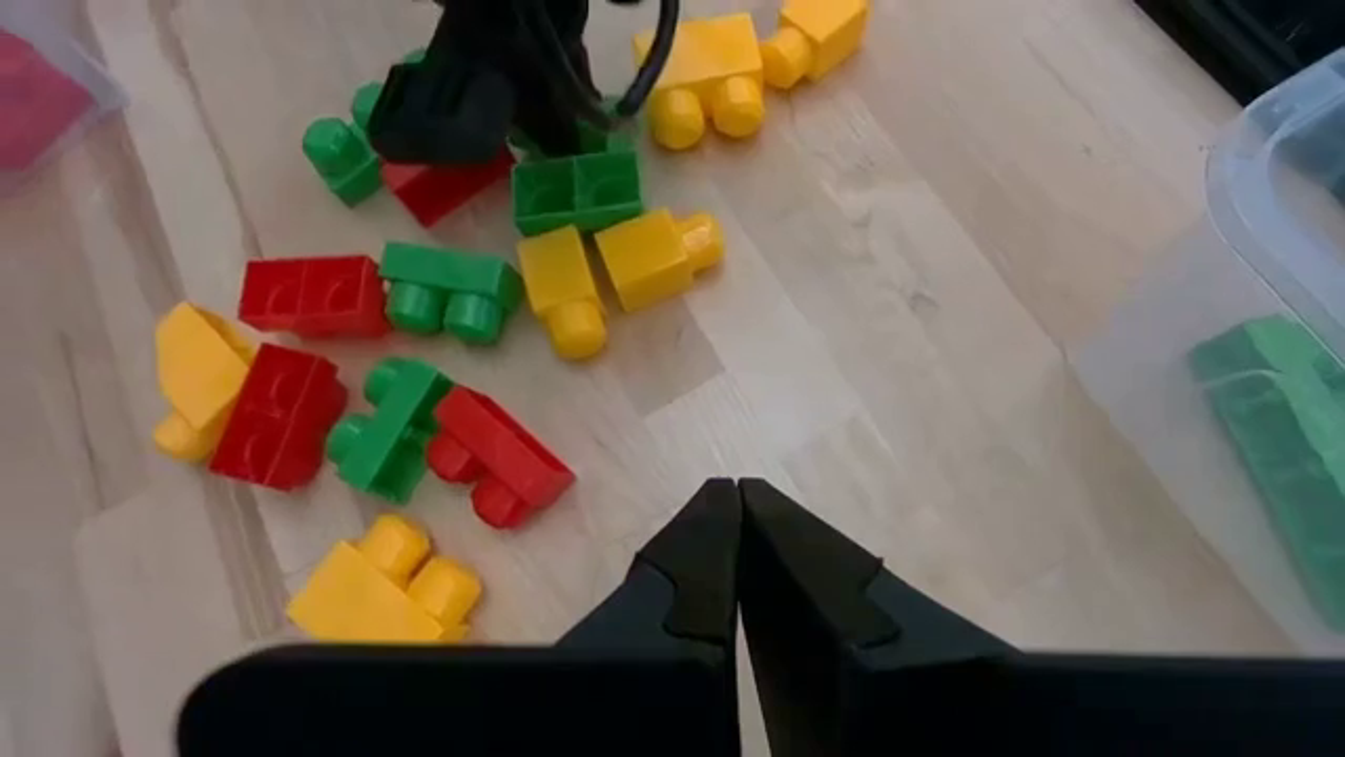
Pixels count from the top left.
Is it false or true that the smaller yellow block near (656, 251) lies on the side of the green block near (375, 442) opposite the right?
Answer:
false
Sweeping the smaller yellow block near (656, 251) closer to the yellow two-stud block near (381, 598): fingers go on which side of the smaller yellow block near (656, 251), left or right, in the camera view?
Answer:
right
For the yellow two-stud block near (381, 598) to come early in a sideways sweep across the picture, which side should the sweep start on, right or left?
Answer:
left
